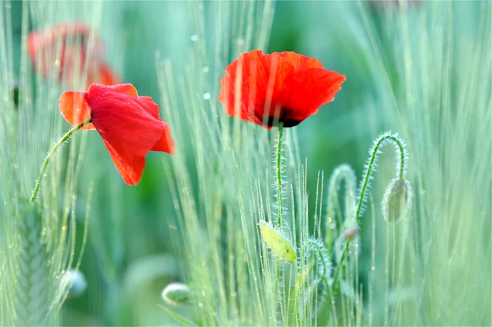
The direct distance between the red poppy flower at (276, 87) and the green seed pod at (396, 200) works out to 9cm.
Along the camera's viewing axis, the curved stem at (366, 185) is 44cm out.
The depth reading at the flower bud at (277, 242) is 40cm.
